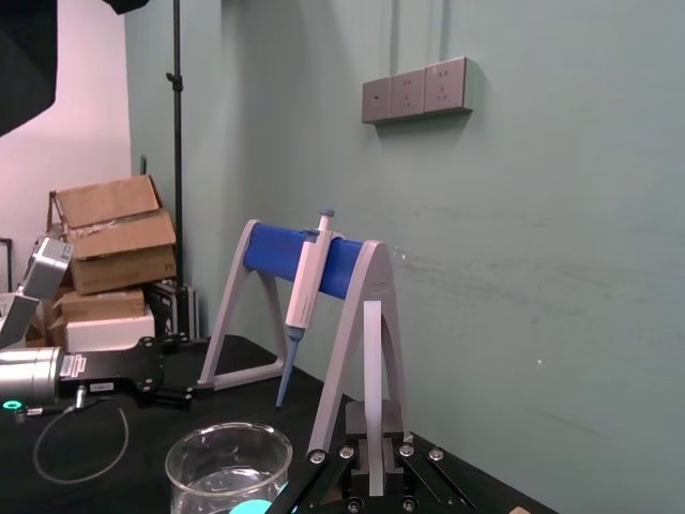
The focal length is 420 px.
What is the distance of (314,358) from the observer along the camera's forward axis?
1.175 m

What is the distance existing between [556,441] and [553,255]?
311 mm

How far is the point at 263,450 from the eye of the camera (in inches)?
14.23

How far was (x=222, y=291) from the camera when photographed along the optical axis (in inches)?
63.19

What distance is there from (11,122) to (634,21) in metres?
1.365

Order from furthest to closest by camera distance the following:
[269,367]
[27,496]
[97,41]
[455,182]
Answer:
[97,41] > [455,182] > [269,367] > [27,496]

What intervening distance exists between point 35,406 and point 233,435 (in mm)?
208

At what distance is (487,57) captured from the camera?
2.424 feet

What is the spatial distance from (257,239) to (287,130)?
0.650m

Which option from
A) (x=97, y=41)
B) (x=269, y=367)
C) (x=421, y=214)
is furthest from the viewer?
(x=97, y=41)

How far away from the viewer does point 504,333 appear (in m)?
0.753

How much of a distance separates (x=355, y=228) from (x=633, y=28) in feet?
2.058

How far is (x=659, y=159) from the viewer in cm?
56.6

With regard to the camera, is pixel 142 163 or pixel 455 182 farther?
pixel 142 163

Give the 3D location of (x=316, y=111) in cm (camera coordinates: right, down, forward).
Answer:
(-8.0, -39.7, 110.0)

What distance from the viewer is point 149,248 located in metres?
1.790

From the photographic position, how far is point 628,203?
0.596 metres

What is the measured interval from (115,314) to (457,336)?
4.661 ft

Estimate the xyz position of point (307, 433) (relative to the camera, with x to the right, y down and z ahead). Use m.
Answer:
(-0.053, 0.229, 0.567)

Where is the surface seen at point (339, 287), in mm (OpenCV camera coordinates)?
(-8, 28, 493)

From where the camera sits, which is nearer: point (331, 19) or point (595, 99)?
point (595, 99)

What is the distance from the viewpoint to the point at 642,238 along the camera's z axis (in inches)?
23.08

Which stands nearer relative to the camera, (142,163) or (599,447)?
(599,447)
